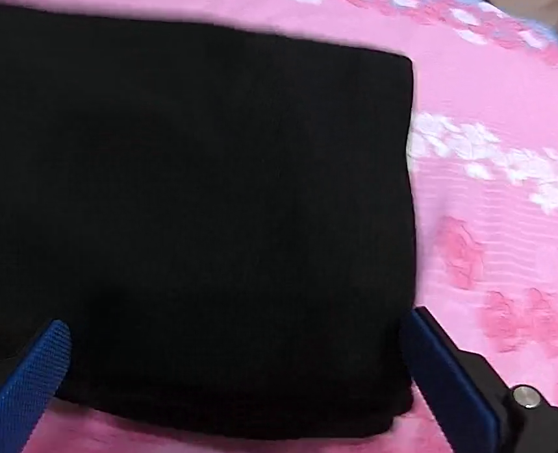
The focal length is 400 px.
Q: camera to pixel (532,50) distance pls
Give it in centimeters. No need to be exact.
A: The depth of pixel (532,50) is 41 centimeters.
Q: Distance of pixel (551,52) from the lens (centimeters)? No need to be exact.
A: Seen from the camera, pixel (551,52) lies at a depth of 42 centimeters.
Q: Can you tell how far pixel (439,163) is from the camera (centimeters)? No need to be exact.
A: Pixel (439,163) appears at a camera distance of 25 centimeters.
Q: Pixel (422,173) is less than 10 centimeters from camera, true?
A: No.
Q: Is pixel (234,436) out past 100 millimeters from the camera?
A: Yes.
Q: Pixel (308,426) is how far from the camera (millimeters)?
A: Pixel (308,426) appears at a camera distance of 132 millimeters.
